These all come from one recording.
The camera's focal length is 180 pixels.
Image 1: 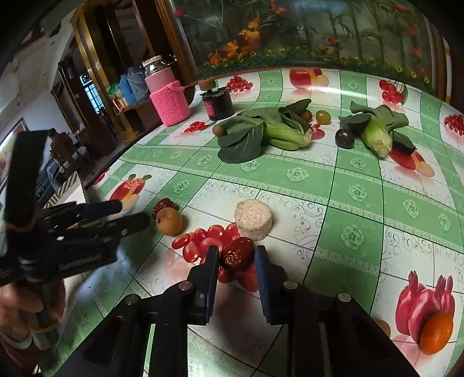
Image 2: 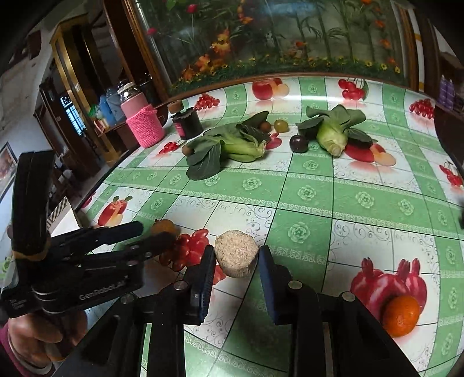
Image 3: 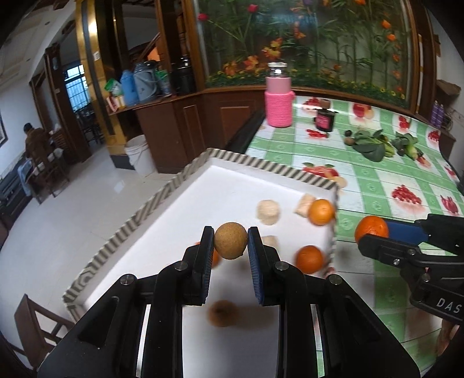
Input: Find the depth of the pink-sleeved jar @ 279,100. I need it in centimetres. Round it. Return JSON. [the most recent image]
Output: {"value_cm": 42}
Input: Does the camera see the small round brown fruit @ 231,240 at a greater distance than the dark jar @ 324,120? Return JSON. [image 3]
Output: {"value": false}
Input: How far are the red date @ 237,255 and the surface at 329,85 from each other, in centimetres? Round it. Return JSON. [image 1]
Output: {"value_cm": 39}
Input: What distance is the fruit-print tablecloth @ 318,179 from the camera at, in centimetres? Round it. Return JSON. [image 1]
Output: {"value_cm": 17}
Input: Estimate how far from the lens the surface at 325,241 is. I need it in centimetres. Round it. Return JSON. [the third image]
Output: {"value_cm": 19}
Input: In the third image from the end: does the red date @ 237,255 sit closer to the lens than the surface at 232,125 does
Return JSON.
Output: {"value": true}
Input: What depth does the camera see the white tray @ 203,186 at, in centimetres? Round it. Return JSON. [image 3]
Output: {"value_cm": 29}
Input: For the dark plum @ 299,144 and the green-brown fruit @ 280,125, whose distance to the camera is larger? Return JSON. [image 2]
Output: {"value": "green-brown fruit"}
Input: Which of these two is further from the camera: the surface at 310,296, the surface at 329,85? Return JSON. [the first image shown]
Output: {"value": "surface at 329,85"}
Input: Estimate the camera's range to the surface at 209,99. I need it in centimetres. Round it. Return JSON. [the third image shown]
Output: {"value_cm": 128}
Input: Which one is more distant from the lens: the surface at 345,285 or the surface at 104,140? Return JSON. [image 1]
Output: {"value": "surface at 104,140"}
